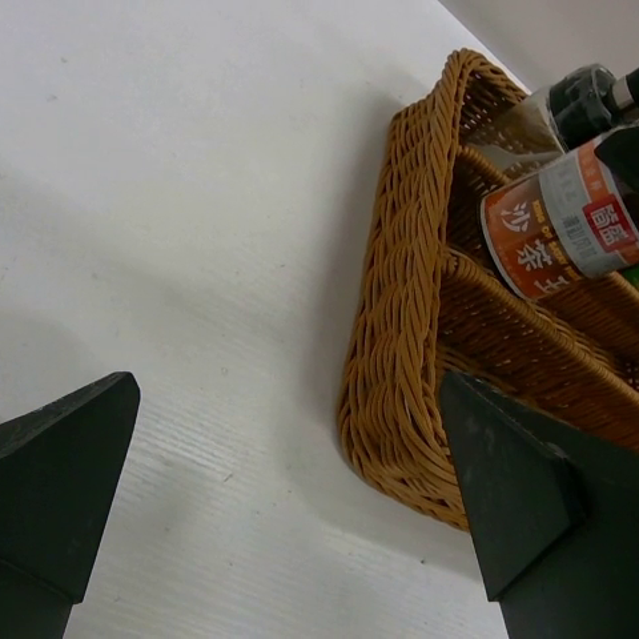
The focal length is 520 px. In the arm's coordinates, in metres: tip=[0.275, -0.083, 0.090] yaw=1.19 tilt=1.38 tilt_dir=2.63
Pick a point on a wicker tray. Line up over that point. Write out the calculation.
Wicker tray: pixel (545, 353)
Going straight down, the gripper lands at: (179, 441)
Error right in the picture ≈ 0.181 m
Error up in the picture ≈ 0.061 m
Picture right, in the arm's axes = (cos(yaw), sin(yaw)) = (cos(1.19), sin(1.19)) = (0.372, 0.928)
Picture up, in the arm's axes = (-sin(yaw), cos(yaw)) = (-0.928, 0.372)
Move = error right × picture right + error up × picture up = 0.181 × (0.372, 0.928) + 0.061 × (-0.928, 0.372) = (0.011, 0.191) m
Target = tip + move = (0.275, -0.083) + (0.011, 0.191) = (0.286, 0.108) m
Distance to move = √(0.011² + 0.191²) = 0.191 m
Lined up already (within 0.02 m)? 0.191 ≥ 0.02, so no
